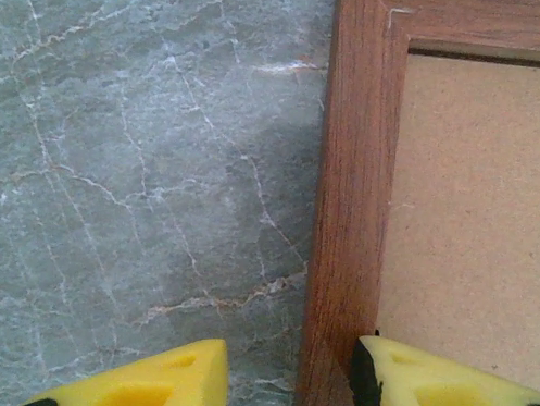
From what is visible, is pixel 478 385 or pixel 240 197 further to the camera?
pixel 240 197

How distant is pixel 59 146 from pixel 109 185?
15mm

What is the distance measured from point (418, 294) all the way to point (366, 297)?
0.051 ft

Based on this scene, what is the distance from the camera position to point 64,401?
2.63 inches

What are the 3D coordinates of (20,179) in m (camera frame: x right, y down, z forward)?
(-0.062, -0.006, 0.107)

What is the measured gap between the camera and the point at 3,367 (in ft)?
0.366

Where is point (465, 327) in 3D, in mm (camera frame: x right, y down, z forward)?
(48, 30, 102)

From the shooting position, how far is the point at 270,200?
0.106 m

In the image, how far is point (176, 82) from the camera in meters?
0.104

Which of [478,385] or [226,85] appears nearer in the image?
[478,385]

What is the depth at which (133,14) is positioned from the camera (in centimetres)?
10.3

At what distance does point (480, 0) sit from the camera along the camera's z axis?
0.284 ft

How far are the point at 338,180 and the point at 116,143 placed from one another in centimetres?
5.5

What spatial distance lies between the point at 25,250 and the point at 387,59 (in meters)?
0.098

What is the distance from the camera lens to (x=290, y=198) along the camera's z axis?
0.106 meters

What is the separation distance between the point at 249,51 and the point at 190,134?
25 mm

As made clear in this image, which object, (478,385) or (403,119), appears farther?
(403,119)

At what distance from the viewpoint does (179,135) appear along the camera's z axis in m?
0.105

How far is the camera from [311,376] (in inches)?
3.79

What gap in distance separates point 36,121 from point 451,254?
0.346 feet

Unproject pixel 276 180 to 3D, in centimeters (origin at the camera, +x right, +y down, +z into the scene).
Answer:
(0.2, -0.6, 10.5)
